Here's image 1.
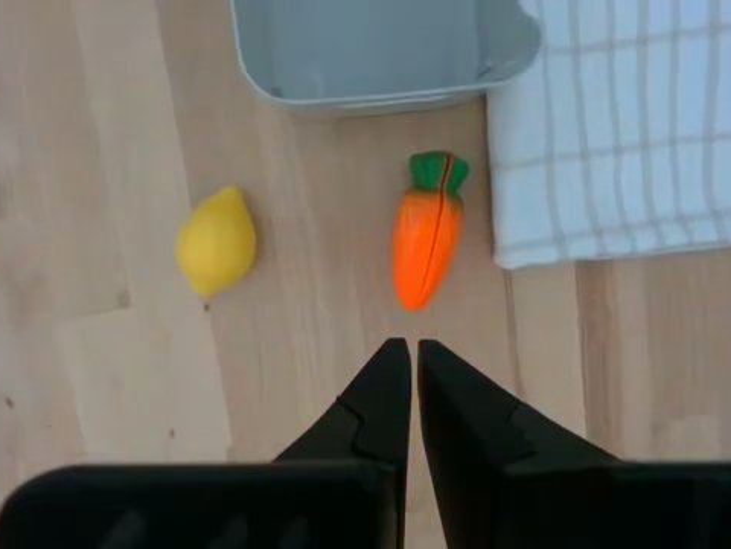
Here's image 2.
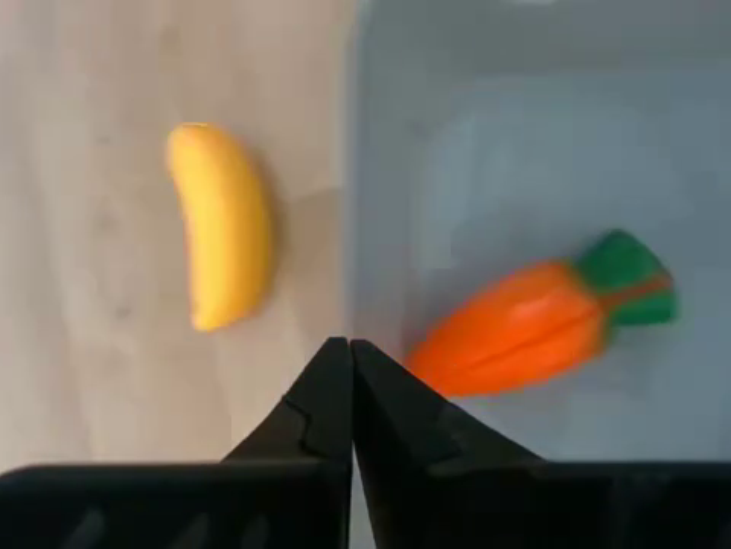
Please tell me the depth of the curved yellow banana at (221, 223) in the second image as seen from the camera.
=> 0.201 metres
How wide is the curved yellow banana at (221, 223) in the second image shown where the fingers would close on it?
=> 0.038 metres
